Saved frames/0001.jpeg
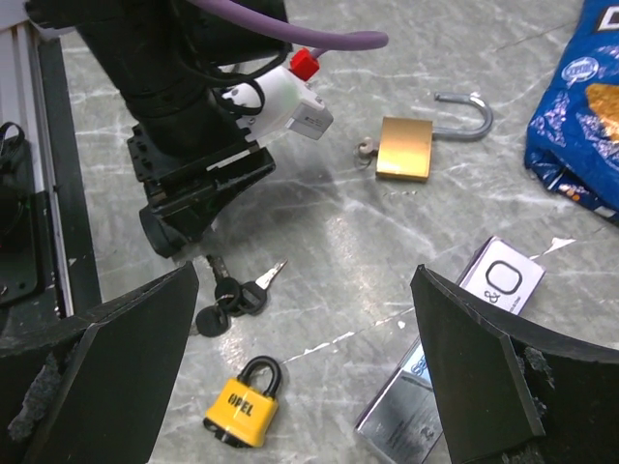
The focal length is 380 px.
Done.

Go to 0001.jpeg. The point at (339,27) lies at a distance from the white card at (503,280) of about 13.8 in.
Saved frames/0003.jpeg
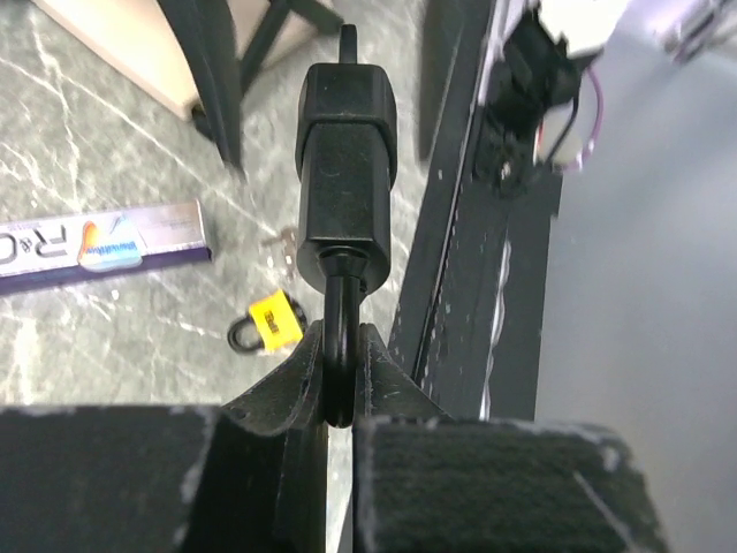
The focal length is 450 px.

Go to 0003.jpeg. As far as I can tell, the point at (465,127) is 22.1 in from the camera.
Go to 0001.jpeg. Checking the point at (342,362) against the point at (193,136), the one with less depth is the point at (193,136).
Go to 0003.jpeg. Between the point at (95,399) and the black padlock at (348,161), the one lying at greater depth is the point at (95,399).
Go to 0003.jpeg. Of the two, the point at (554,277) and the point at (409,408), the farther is the point at (554,277).
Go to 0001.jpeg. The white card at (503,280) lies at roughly 11.6 in from the camera.
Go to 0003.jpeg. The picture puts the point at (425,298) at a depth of 18.4 in.
